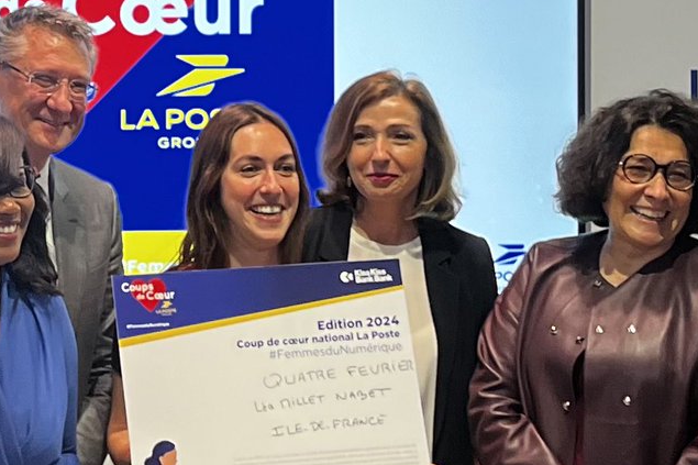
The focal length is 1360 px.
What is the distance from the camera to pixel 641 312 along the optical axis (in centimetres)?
262

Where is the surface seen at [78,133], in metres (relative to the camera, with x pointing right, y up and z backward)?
(-0.71, 0.26, -3.60)

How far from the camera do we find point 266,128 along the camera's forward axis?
2735 mm

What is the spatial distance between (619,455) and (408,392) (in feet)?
1.39

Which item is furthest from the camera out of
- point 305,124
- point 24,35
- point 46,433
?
point 305,124

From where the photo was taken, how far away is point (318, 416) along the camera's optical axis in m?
2.67

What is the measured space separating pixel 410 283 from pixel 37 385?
2.56 feet

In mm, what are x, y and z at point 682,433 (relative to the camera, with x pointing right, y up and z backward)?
(632, -382, -2577)

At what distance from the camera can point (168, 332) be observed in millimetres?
2650

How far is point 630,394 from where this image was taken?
2568 mm

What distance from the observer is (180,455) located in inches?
103

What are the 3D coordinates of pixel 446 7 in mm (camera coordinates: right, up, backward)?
(280, 646, -3871)

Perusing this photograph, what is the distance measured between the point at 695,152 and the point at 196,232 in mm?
1011

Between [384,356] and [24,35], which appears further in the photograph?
[24,35]

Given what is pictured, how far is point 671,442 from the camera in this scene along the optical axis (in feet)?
8.43

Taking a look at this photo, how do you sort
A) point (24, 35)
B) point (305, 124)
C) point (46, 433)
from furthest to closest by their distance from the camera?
point (305, 124) > point (24, 35) > point (46, 433)

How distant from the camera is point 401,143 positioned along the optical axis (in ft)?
9.22

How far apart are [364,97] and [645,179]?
615mm

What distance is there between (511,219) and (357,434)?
1.37 meters

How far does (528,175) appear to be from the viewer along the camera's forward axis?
389 centimetres

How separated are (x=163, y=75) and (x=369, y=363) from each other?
147cm

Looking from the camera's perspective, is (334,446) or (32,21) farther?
(32,21)

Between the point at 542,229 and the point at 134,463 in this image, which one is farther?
the point at 542,229
